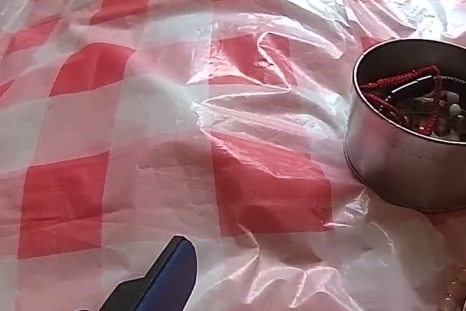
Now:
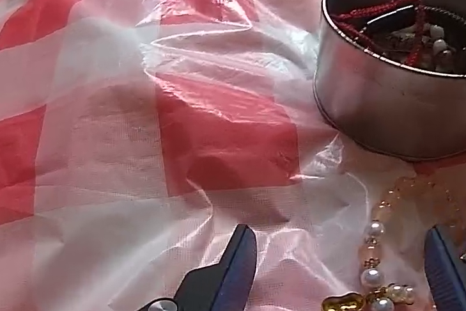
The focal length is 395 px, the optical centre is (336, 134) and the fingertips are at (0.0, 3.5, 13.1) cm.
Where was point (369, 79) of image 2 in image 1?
[391, 145]
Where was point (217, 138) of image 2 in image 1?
[263, 190]
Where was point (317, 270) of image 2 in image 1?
[345, 301]
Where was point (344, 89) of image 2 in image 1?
[370, 151]
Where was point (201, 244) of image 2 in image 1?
[249, 277]
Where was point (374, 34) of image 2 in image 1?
[397, 101]
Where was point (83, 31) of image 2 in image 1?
[139, 85]
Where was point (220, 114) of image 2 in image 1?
[267, 170]
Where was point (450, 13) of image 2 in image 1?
[465, 82]
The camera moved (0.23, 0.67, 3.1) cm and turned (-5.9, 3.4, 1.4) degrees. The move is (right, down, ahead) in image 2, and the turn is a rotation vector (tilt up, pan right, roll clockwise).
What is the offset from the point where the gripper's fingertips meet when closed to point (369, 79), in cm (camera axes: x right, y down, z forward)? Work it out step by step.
In image 1: (391, 145)
Lens distortion: small
Without the rotation = (391, 145) rotated by (5.9, -3.4, -1.4) degrees = (367, 103)
Shift in y = 103 - 79 = 24 px
Pixels from centre = 103 - 134 = -31 px
Depth = (focal length * move down - pixels from centre * move ahead) / shift = (395 * 0.67 - (-31) * 3.1) / 24 = (264.65 - (-96.1)) / 24 = 360.75 / 24 = 15.0 cm
Right of the camera = (x - centre x) * depth / focal length = (369 - 336) * 15.0 / 395 = 1.3 cm
Down from the camera = (y - centre y) * depth / focal length = (79 - 134) * 15.0 / 395 = -2.1 cm
From the fingertips = (right, down, depth) - fingertips = (1.3, -2.1, 15.0) - (0.0, 3.5, 13.1) = (1.3, -5.6, 1.9) cm
Between the fingers? no
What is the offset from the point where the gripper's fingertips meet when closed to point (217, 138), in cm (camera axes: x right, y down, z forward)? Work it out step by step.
In image 1: (263, 190)
Lens distortion: too large to triangulate
Estimated depth: about 14.5 cm
Right of the camera = (x - centre x) * depth / focal length = (217 - 336) * 14.5 / 395 = -4.4 cm
Down from the camera = (y - centre y) * depth / focal length = (138 - 134) * 14.5 / 395 = 0.1 cm
From the fingertips = (right, down, depth) - fingertips = (-4.4, 0.1, 14.5) - (0.0, 3.5, 13.1) = (-4.4, -3.4, 1.4) cm
Between the fingers? no
